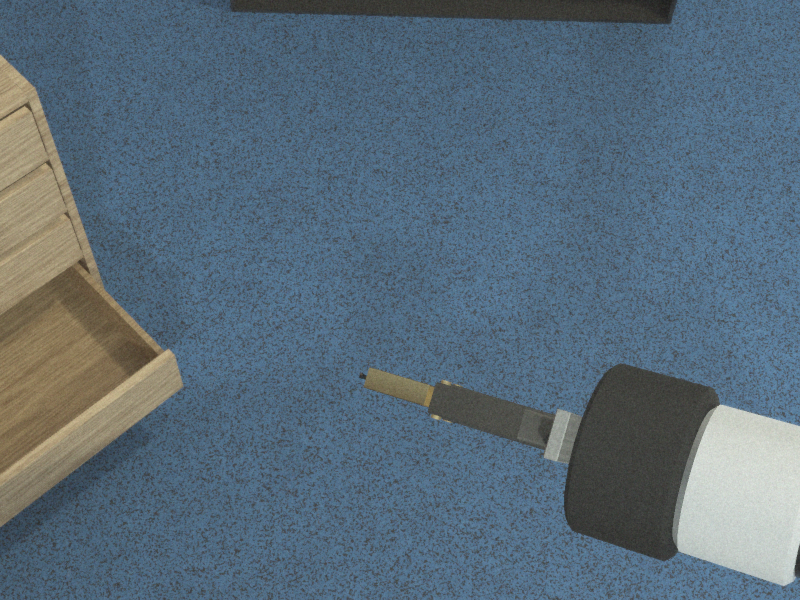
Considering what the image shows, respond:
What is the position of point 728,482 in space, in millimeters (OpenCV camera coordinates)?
(129, 71, 486)

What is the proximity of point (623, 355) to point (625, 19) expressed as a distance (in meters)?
0.618

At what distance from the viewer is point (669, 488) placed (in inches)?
19.24

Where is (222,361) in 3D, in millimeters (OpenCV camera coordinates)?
(-236, 82, 1652)

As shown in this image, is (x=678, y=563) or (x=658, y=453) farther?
(x=678, y=563)

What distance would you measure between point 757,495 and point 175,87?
1.558 m

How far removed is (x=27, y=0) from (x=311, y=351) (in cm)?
80.6

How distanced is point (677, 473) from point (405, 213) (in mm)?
1315

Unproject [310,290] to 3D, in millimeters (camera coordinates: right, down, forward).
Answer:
(-124, -13, 1714)

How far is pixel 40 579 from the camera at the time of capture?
4.886 ft

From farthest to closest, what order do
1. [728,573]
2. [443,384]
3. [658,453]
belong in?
[728,573] → [443,384] → [658,453]

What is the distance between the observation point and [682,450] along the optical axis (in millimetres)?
490

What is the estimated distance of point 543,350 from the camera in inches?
65.69

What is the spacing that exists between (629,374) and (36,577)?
1147 mm

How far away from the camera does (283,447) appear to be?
62.46 inches

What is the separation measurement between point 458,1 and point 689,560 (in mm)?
972

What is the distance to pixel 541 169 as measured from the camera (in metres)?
1.832

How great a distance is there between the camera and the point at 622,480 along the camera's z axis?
19.55 inches

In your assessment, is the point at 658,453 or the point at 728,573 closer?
the point at 658,453

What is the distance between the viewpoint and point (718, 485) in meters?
0.487

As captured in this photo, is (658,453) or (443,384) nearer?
(658,453)

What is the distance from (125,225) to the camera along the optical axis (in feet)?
5.798

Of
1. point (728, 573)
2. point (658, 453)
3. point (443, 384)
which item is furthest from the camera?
point (728, 573)
